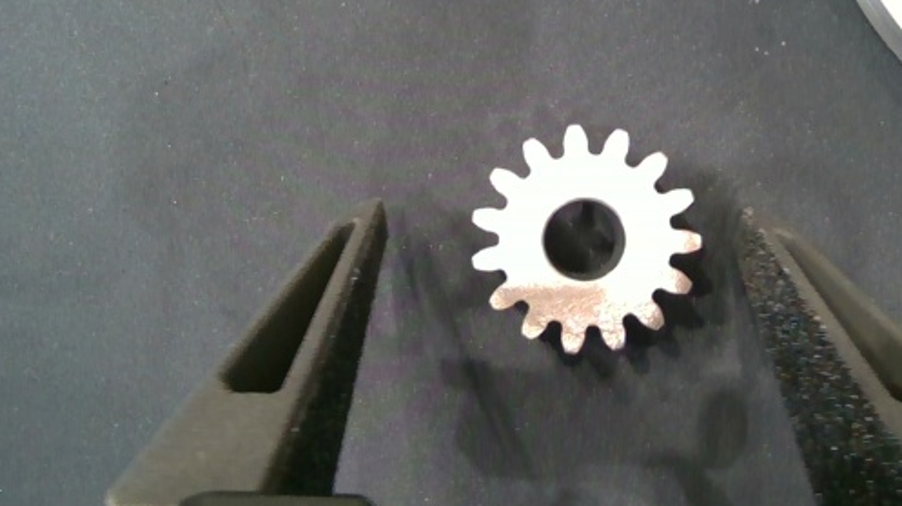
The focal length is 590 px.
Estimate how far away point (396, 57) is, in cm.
13.4
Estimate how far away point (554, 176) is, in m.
0.109
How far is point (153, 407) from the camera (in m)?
0.143
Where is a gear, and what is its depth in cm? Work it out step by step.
Pixel: (581, 176)
Edge pixels: (500, 239), (699, 239)
Size in pixels = 699 − 500 = 199 px
True size ≈ 3.7 cm
Distance = focal length × true size / size in pixels = 590 × 3.7 / 199 = 11.0 cm
